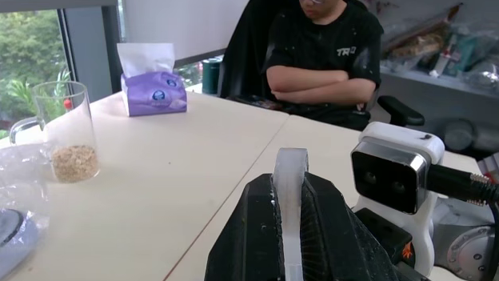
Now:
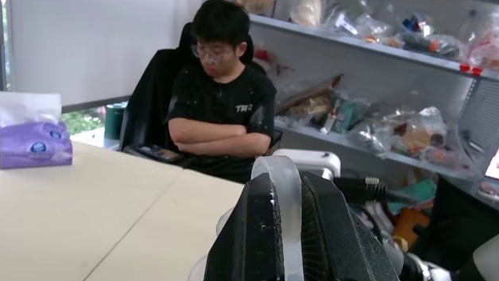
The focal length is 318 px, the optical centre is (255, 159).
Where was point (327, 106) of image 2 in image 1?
[439, 45]
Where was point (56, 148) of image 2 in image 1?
[173, 96]
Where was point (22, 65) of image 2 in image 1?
[134, 22]
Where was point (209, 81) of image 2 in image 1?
[308, 24]
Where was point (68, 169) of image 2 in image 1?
[184, 116]
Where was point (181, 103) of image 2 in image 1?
[278, 50]
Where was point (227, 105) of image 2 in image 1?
[327, 49]
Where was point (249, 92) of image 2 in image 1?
[353, 33]
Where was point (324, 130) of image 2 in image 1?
[434, 73]
